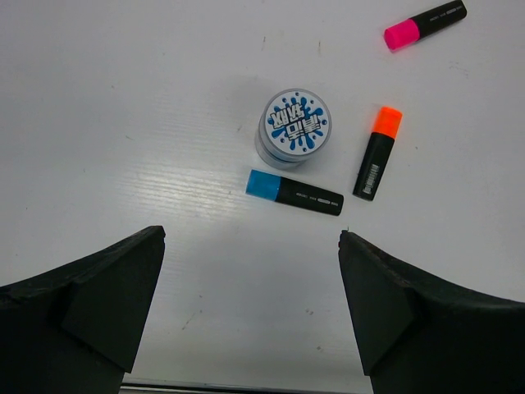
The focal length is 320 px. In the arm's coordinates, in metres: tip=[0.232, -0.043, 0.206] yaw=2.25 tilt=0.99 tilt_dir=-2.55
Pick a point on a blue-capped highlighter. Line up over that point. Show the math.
Blue-capped highlighter: pixel (280, 189)
Where the gripper would land: (234, 233)
Error right in the picture ≈ 0.047 m
Error up in the picture ≈ 0.047 m
Picture right, in the arm's axes = (cos(yaw), sin(yaw)) = (cos(2.25), sin(2.25)) = (-0.628, 0.778)
Picture up, in the arm's axes = (-sin(yaw), cos(yaw)) = (-0.778, -0.628)
Move = error right × picture right + error up × picture up = 0.047 × (-0.628, 0.778) + 0.047 × (-0.778, -0.628) = (-0.066, 0.007) m
Goal = tip + move = (0.232, -0.043) + (-0.066, 0.007) = (0.166, -0.036) m
Length of the move = √((-0.066)² + 0.007²) = 0.066 m
Lined up already (within 0.02 m)? 0.066 ≥ 0.02, so no
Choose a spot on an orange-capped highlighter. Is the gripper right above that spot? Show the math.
Orange-capped highlighter: pixel (389, 118)
Where the gripper would land: (234, 233)
Error right in the picture ≈ 0.168 m
Error up in the picture ≈ 0.127 m
Picture right, in the arm's axes = (cos(yaw), sin(yaw)) = (cos(2.25), sin(2.25)) = (-0.628, 0.778)
Picture up, in the arm's axes = (-sin(yaw), cos(yaw)) = (-0.778, -0.628)
Move = error right × picture right + error up × picture up = 0.168 × (-0.628, 0.778) + 0.127 × (-0.778, -0.628) = (-0.204, 0.051) m
Goal = tip + move = (0.232, -0.043) + (-0.204, 0.051) = (0.028, 0.008) m
Length of the move = √((-0.204)² + 0.051²) = 0.210 m
Lined up (within 0.02 m)? 0.210 ≥ 0.02, so no
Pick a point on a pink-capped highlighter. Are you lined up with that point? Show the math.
Pink-capped highlighter: pixel (432, 20)
Where the gripper would land: (234, 233)
Error right in the picture ≈ 0.224 m
Error up in the picture ≈ 0.244 m
Picture right, in the arm's axes = (cos(yaw), sin(yaw)) = (cos(2.25), sin(2.25)) = (-0.628, 0.778)
Picture up, in the arm's axes = (-sin(yaw), cos(yaw)) = (-0.778, -0.628)
Move = error right × picture right + error up × picture up = 0.224 × (-0.628, 0.778) + 0.244 × (-0.778, -0.628) = (-0.331, 0.021) m
Goal = tip + move = (0.232, -0.043) + (-0.331, 0.021) = (-0.099, -0.022) m
Length of the move = √((-0.331)² + 0.021²) = 0.332 m
Lined up (within 0.02 m)? 0.332 ≥ 0.02, so no
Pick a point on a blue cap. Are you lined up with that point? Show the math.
Blue cap: pixel (263, 185)
Where the gripper would land: (234, 233)
Error right in the picture ≈ 0.030 m
Error up in the picture ≈ 0.050 m
Picture right, in the arm's axes = (cos(yaw), sin(yaw)) = (cos(2.25), sin(2.25)) = (-0.628, 0.778)
Picture up, in the arm's axes = (-sin(yaw), cos(yaw)) = (-0.778, -0.628)
Move = error right × picture right + error up × picture up = 0.030 × (-0.628, 0.778) + 0.050 × (-0.778, -0.628) = (-0.058, -0.008) m
Goal = tip + move = (0.232, -0.043) + (-0.058, -0.008) = (0.174, -0.051) m
Length of the move = √((-0.058)² + (-0.008)²) = 0.059 m
Lined up (within 0.02 m)? 0.059 ≥ 0.02, so no
